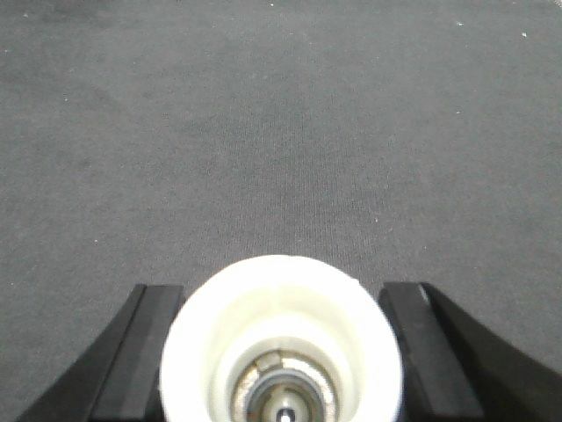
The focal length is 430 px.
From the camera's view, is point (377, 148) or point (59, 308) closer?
point (59, 308)

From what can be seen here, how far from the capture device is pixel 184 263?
36.7 cm

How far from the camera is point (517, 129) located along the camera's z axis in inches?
19.70

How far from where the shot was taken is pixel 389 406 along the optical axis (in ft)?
0.26

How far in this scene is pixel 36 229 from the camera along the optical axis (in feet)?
1.30

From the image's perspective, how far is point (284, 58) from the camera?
605 millimetres

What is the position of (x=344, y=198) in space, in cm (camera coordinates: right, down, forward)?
(6.2, 0.1, 41.8)

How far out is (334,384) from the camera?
0.10m

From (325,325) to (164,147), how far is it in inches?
15.79

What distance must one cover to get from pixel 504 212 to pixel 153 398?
408 millimetres

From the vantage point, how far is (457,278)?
0.36m

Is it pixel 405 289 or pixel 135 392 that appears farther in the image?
pixel 405 289

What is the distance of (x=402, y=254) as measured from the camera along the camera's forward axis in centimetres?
37.6

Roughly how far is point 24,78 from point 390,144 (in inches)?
19.17

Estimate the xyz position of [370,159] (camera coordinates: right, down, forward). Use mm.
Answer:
(95, -40, 459)

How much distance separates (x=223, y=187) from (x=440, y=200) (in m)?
0.21

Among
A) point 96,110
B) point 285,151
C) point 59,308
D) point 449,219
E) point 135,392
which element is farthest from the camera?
point 96,110

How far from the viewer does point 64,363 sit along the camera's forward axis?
0.31 meters

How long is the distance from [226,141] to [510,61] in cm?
41.5

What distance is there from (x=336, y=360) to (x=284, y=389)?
1.4 cm

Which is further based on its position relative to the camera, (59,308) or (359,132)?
(359,132)

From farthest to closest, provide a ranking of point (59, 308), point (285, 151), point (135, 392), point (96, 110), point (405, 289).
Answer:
1. point (96, 110)
2. point (285, 151)
3. point (59, 308)
4. point (405, 289)
5. point (135, 392)

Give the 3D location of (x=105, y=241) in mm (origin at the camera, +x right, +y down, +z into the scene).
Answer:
(-153, 39, 385)
